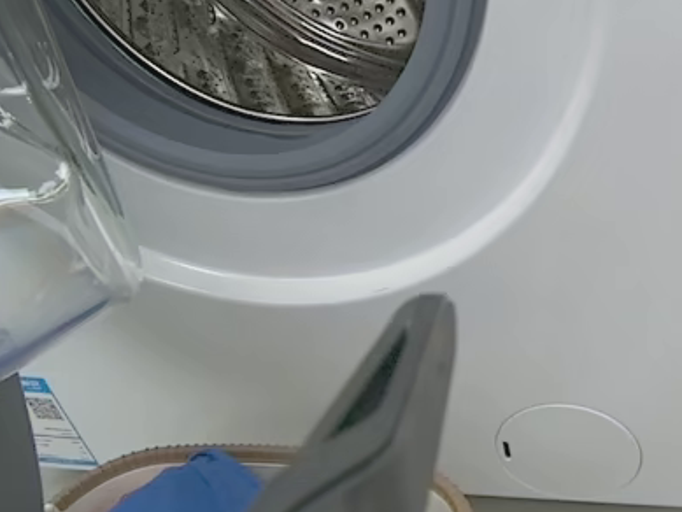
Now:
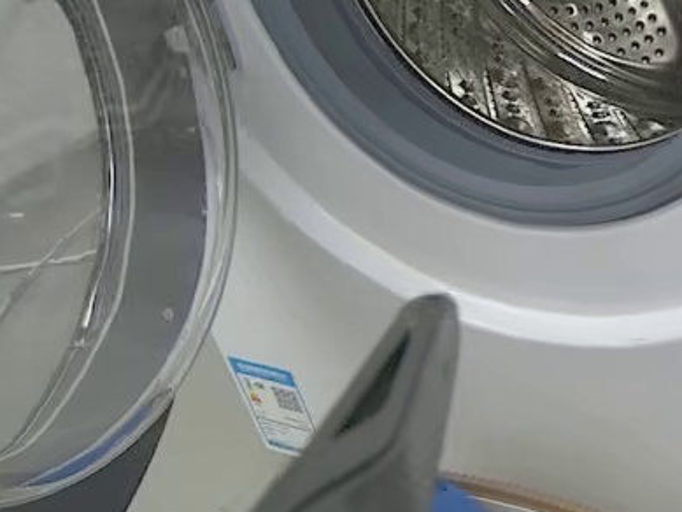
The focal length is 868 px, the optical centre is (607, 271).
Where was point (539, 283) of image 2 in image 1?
[283, 248]
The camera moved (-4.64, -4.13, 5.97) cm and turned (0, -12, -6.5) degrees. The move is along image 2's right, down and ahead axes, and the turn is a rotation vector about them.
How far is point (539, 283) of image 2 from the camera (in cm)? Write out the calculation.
In image 1: (283, 248)
Lens distortion: small
Without the rotation = (283, 248) rotated by (0, 12, 6.5) degrees = (482, 225)
Disparity in y = 225 − 283 = -58 px
Pixels from centre = 225 − 271 = -46 px
Depth = (focal length × move down − pixels from centre × move ahead) ÷ disparity = (868 × (-4.13) − (-46) × 5.97) ÷ (-58) = (-3584.84 − (-274.62)) ÷ (-58) = -3310.22 ÷ (-58) = 57.1 cm
